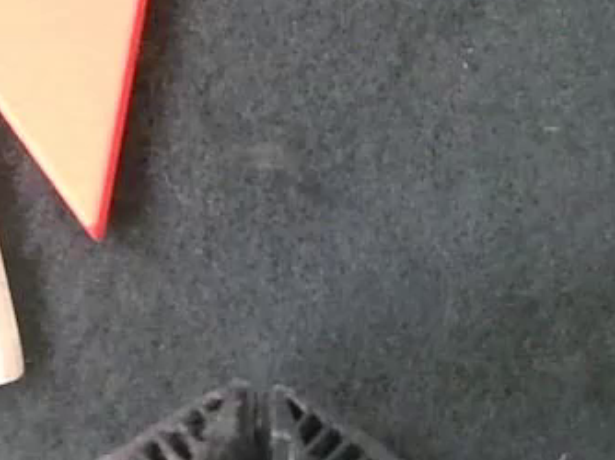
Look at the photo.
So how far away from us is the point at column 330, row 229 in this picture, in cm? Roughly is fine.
Close to 15 cm.

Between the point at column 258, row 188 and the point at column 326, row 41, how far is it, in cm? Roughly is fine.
Looks like 3 cm.

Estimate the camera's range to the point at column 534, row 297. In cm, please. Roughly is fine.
It's about 14 cm away.

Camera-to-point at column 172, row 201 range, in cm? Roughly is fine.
Around 15 cm.

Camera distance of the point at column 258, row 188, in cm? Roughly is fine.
I'd say 15 cm.

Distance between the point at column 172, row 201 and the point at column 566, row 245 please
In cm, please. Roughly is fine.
roughly 7 cm

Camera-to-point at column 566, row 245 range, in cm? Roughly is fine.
14 cm.

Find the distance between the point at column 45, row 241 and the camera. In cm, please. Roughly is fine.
I'd say 16 cm.

